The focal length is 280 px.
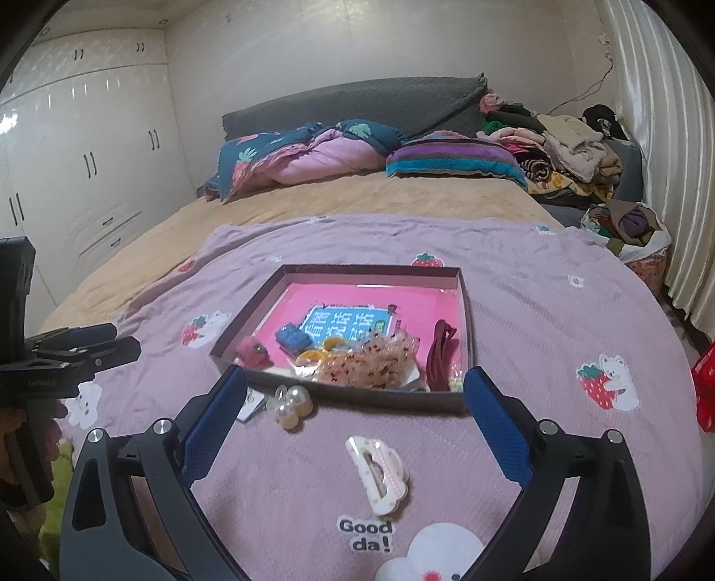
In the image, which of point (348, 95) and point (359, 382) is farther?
point (348, 95)

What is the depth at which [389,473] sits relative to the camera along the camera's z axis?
0.614 ft

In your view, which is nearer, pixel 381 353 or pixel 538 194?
pixel 381 353

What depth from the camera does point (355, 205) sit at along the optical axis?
0.855 m

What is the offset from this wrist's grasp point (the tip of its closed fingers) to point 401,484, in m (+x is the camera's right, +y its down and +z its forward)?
(0.036, 0.116, 0.049)

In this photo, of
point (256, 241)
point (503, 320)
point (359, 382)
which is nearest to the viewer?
point (359, 382)

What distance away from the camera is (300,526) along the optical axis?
0.541 feet

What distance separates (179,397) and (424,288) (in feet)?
1.303

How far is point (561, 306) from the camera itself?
1.083 ft

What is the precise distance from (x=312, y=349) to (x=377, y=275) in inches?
6.65

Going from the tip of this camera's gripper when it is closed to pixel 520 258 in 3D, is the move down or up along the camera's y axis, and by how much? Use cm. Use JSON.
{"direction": "up", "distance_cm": 10.4}

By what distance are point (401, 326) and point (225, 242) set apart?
54.4cm

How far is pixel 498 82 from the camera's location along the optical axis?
4.494ft

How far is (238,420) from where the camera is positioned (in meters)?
0.260

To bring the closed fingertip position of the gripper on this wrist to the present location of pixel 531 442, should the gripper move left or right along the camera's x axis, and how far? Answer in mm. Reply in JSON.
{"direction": "right", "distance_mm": 51}

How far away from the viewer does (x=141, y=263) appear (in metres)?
0.793

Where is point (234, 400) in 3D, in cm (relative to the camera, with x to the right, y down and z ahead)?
(-4.9, 4.3, 9.7)

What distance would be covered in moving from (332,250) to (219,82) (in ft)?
8.460

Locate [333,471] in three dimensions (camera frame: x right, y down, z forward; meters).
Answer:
(-0.020, 0.161, 0.211)

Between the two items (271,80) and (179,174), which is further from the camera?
(179,174)

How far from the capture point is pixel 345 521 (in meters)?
0.169

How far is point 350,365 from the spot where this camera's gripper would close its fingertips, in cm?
15.9

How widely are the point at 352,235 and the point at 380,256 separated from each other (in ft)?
0.406

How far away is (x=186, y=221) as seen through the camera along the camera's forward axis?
3.834 feet

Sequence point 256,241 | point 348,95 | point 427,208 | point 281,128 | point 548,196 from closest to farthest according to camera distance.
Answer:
1. point 256,241
2. point 427,208
3. point 548,196
4. point 348,95
5. point 281,128

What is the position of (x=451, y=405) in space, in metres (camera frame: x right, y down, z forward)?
(0.093, 0.108, 0.239)

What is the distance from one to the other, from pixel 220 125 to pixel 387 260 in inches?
101.43
